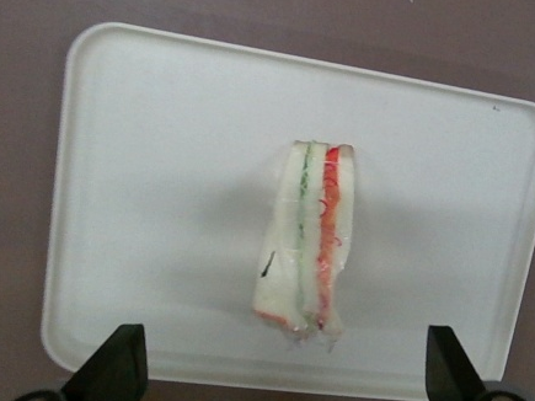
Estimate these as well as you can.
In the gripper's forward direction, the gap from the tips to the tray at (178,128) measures 0.201 m.
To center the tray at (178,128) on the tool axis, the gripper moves 0.095 m to the left and 0.057 m up.
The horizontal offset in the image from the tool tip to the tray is 0.095 m to the left.
